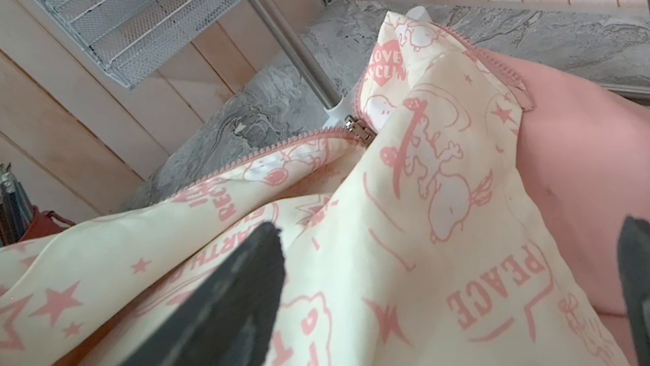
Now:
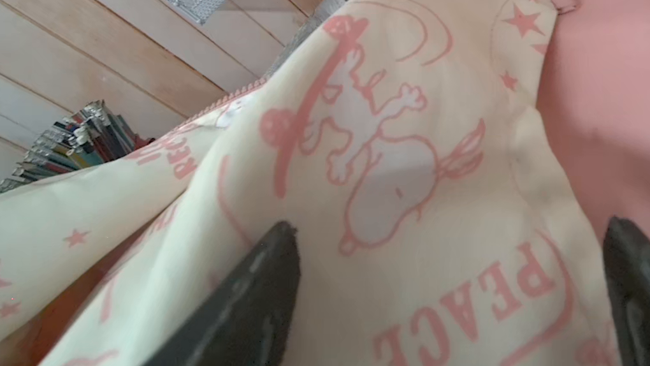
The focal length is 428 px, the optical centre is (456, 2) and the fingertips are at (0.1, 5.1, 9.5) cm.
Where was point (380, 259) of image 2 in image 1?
[446, 250]
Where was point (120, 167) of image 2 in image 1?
[174, 208]
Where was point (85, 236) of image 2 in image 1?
[147, 265]
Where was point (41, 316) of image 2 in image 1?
[87, 340]
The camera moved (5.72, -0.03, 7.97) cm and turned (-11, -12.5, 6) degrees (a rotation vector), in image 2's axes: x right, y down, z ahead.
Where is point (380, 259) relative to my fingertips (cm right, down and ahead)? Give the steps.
In image 1: (446, 250)
Lens distortion: small
Without the rotation = (446, 250) rotated by (11, 12.5, -6) degrees = (558, 149)
Parallax in x = 558 - 380 = 178 px
Pixels from centre = 558 - 456 = 102 px
Depth = (focal length × move right - pixels from centre × move ahead) / parallax = (428 × 5.72 - 102 × 7.97) / 178 = (2448.16 - 812.94) / 178 = 1635.22 / 178 = 9.2 cm
Right of the camera ≈ -1.6 cm
Down from the camera ≈ 5.2 cm
From the fingertips = (right, down, depth) - fingertips = (-1.6, 5.2, 9.2) - (0.1, 5.1, 9.5) = (-1.7, 0.1, -0.3) cm
If I closed now, would that point be between the fingertips? yes
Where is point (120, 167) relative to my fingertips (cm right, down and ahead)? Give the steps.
In image 1: (174, 208)
Lens distortion: small
Without the rotation = (174, 208) rotated by (11, 12.5, -6) degrees = (321, 118)
Parallax in x = 321 - 120 = 201 px
Pixels from centre = 321 - 456 = -135 px
Depth = (focal length × move right - pixels from centre × move ahead) / parallax = (428 × 5.72 - (-135) × 7.97) / 201 = (2448.16 - (-1075.95)) / 201 = 3524.11 / 201 = 17.5 cm
Right of the camera ≈ -13.7 cm
Down from the camera ≈ 6.3 cm
From the fingertips = (right, down, depth) - fingertips = (-13.7, 6.3, 17.5) - (0.1, 5.1, 9.5) = (-13.8, 1.2, 8.0) cm
If I closed now, would that point be between the fingertips? no
